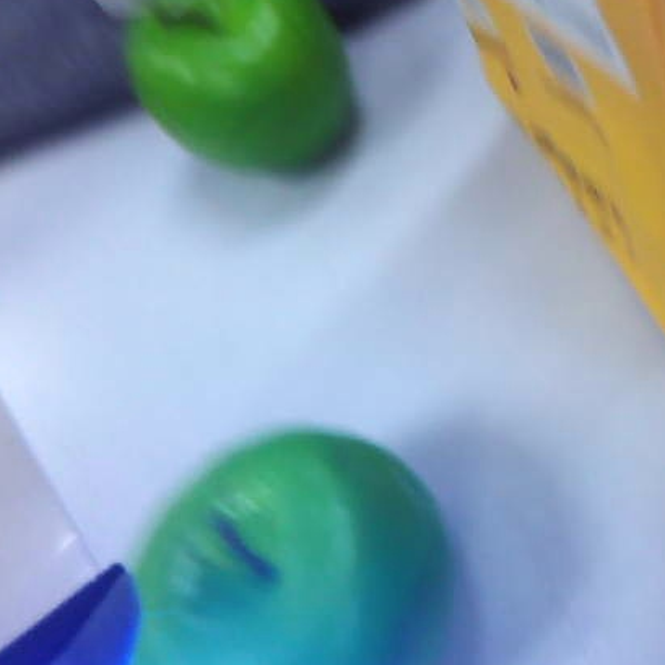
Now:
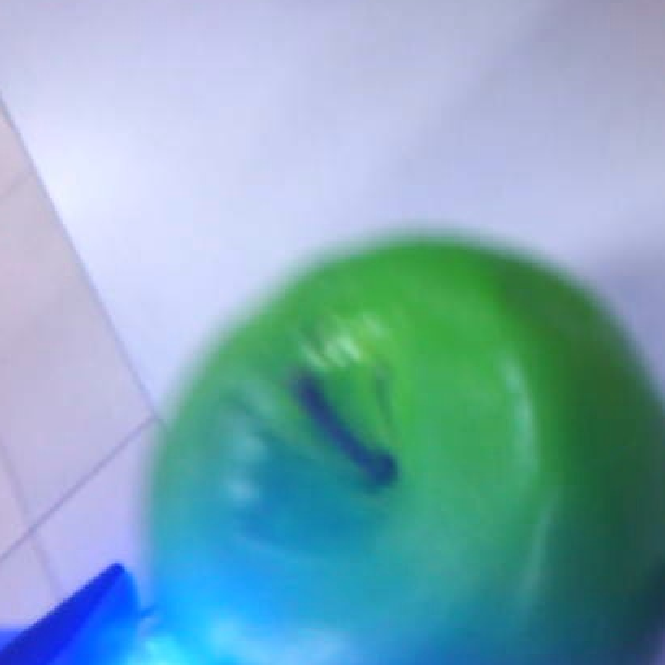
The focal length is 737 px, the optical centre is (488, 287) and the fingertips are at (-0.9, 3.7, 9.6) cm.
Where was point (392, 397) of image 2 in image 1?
[275, 530]
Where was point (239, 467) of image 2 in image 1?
[184, 578]
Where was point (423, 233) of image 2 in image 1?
[292, 427]
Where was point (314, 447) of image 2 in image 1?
[229, 562]
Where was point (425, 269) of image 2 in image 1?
[291, 450]
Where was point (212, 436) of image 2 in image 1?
[168, 562]
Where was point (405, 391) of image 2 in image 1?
[280, 525]
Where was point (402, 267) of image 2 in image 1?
[278, 451]
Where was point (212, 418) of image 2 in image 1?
[167, 552]
